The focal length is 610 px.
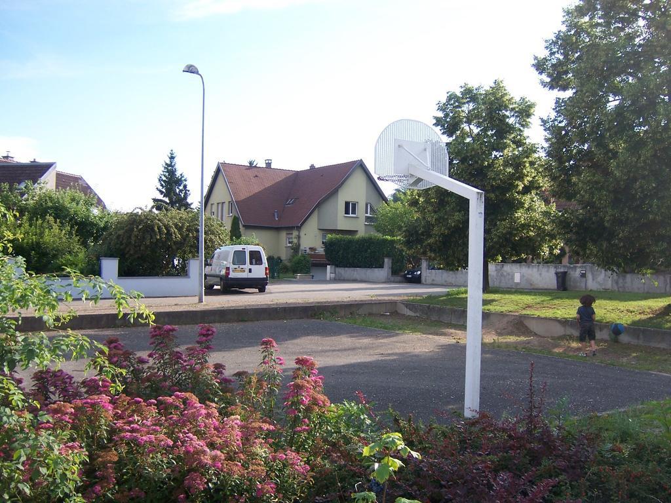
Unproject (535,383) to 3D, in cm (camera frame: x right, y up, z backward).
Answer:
(312, -206, -957)

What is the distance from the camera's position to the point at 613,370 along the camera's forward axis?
36.7 feet

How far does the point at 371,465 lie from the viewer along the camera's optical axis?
10.5 ft

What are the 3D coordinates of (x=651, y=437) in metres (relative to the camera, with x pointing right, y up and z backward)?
(2.73, -1.61, -5.31)

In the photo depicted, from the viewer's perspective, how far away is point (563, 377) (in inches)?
405

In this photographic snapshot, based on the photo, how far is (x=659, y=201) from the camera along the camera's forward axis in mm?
12812

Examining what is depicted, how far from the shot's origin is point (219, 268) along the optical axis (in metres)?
28.3

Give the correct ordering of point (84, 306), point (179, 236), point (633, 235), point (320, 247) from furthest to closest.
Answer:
point (320, 247) → point (179, 236) → point (84, 306) → point (633, 235)

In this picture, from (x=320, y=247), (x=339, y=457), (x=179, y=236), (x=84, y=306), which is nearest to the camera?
(x=339, y=457)

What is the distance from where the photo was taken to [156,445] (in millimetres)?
3475

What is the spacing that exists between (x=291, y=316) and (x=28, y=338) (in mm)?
15124

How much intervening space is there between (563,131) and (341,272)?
98.0 feet

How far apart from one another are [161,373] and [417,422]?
8.58ft

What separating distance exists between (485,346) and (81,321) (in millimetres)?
9655

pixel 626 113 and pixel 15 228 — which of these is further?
pixel 15 228

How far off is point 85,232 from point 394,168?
2329 cm

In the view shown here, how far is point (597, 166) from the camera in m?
15.0

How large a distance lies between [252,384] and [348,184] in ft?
150

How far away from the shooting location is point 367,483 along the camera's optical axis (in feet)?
12.5

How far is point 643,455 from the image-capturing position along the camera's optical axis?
171 inches

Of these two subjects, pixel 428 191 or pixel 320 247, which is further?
pixel 320 247

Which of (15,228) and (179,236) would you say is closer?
(15,228)

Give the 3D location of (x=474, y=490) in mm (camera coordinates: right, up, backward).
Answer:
(794, -1362, -3506)
